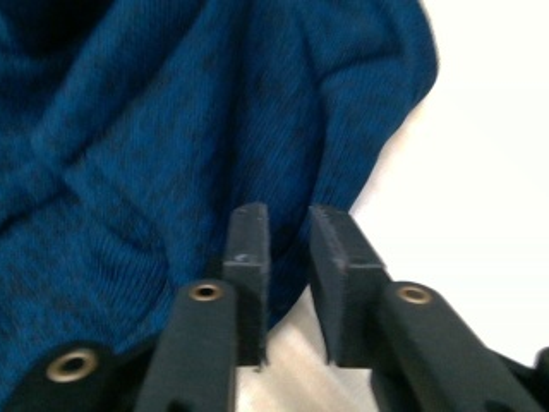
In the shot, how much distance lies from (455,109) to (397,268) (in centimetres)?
7.3

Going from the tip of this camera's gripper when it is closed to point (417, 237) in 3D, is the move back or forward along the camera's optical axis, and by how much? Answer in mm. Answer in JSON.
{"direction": "forward", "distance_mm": 24}

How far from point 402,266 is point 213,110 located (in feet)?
0.28

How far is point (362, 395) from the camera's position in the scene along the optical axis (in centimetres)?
11.7

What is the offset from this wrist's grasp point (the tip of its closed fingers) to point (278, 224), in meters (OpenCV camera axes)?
(0.000, -0.001, 0.004)

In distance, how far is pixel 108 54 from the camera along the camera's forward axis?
12.6 cm

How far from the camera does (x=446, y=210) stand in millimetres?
140

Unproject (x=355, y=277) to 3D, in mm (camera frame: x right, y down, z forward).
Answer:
(15, 13, 72)

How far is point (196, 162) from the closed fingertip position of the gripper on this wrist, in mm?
33

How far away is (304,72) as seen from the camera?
0.471ft

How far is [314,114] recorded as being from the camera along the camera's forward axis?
0.14 metres

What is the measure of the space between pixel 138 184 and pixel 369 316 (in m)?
0.08

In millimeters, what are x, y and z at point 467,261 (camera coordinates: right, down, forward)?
(67, 19, 133)

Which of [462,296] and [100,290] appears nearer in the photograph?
[100,290]

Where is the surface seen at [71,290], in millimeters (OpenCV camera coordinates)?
(-60, 25, 107)

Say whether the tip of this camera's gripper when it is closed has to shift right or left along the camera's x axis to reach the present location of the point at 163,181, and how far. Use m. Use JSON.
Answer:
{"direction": "left", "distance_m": 0.036}

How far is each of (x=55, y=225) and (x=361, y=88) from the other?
119mm

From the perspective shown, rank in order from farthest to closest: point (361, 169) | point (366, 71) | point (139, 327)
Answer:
point (366, 71) > point (361, 169) > point (139, 327)

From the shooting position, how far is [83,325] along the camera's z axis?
0.10 m

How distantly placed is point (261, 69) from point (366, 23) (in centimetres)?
5.5

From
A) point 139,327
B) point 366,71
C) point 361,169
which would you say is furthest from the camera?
point 366,71

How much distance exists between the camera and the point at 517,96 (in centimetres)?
15.9

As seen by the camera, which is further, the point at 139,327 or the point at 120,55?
the point at 120,55

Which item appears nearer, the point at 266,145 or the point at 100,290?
the point at 100,290

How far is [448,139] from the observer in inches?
5.95

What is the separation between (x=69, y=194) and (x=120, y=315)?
53mm

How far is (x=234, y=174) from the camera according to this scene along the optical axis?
12.6cm
